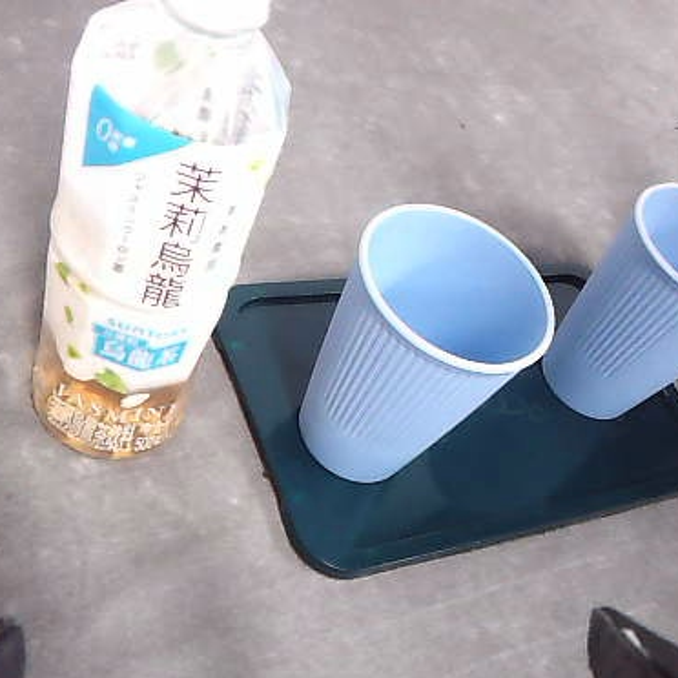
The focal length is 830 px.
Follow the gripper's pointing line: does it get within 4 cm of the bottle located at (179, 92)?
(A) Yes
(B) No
B
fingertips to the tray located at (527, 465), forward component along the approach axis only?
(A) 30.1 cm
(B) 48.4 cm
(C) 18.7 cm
A
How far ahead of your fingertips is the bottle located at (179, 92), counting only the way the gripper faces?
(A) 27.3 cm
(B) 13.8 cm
B
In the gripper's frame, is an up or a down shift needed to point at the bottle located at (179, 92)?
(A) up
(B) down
A
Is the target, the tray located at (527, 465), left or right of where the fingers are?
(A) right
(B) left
A
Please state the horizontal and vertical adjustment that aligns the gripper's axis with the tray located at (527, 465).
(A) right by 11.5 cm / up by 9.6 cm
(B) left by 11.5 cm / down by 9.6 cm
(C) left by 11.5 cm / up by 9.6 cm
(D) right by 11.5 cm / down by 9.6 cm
D
